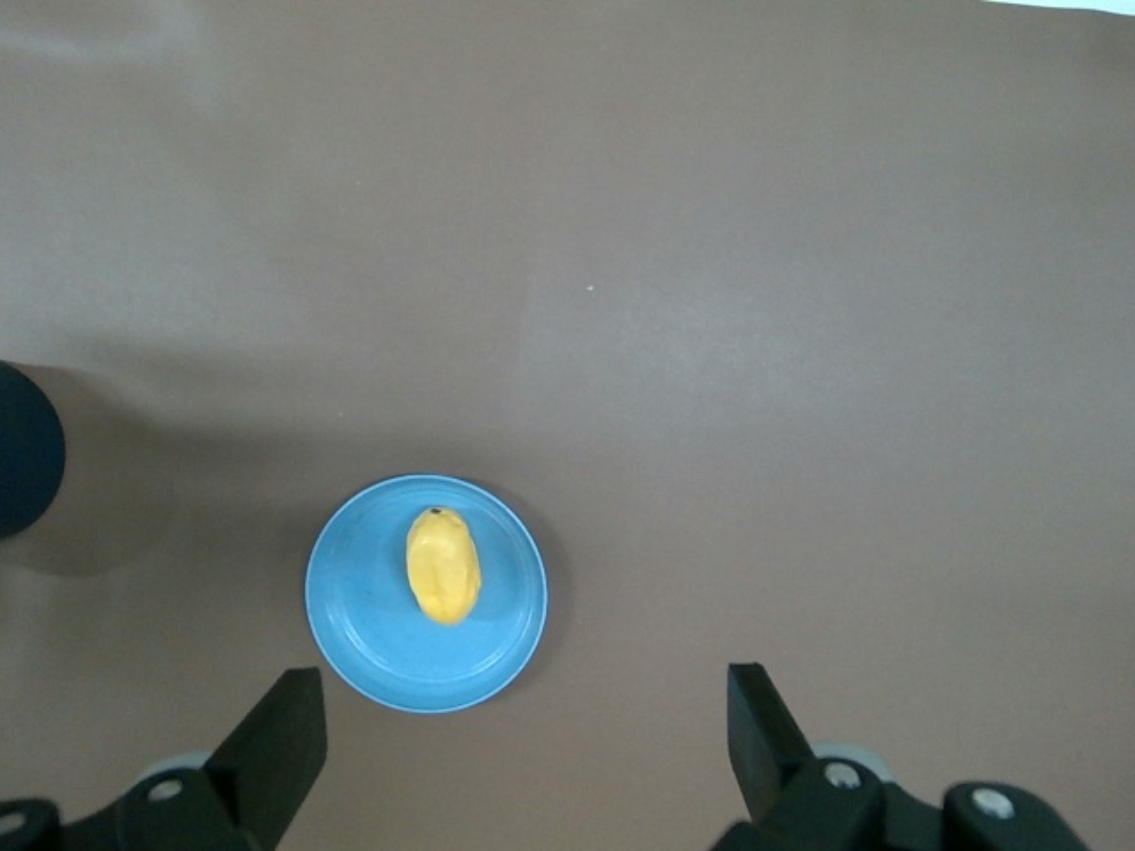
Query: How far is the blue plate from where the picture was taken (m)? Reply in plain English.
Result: 0.572 m or so.
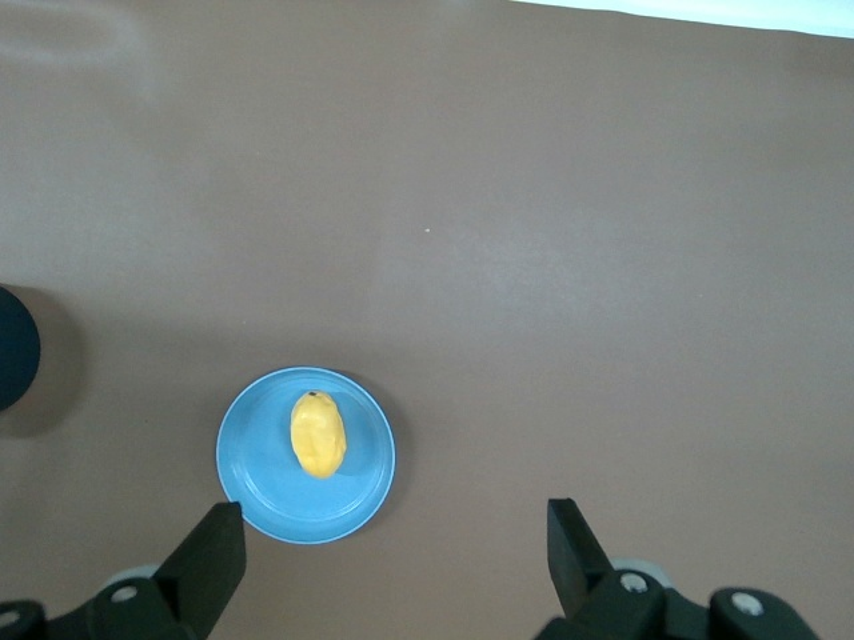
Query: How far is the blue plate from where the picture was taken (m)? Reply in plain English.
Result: 0.579 m or so.
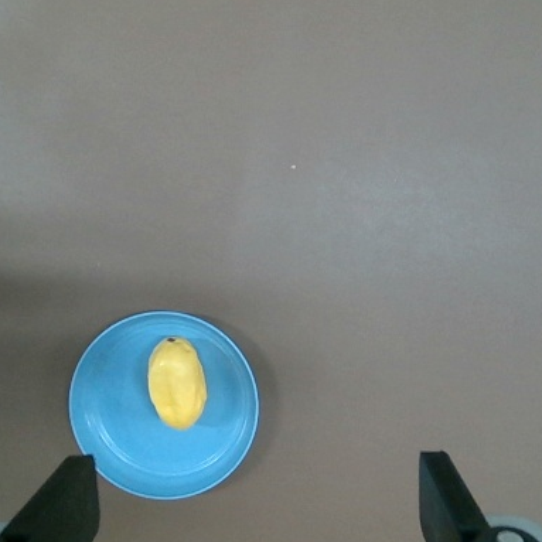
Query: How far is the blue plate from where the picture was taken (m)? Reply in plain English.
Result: 0.579 m or so.
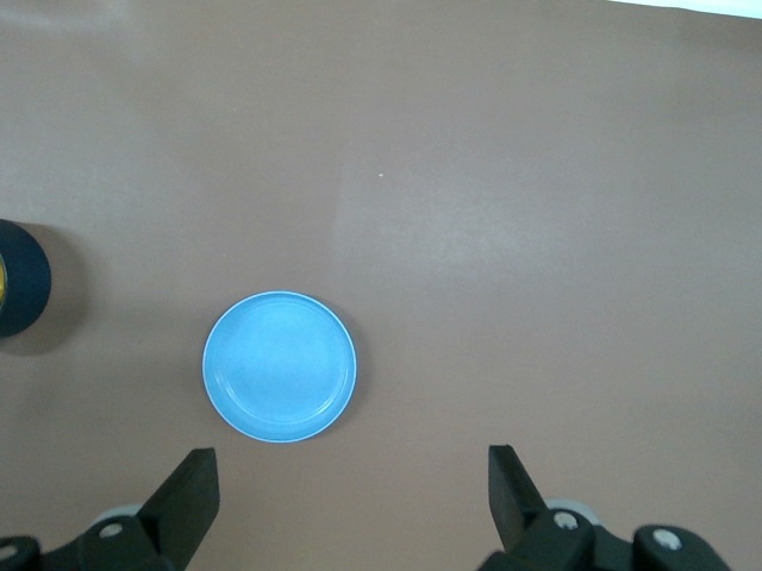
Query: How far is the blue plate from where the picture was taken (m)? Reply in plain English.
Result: 0.606 m or so.
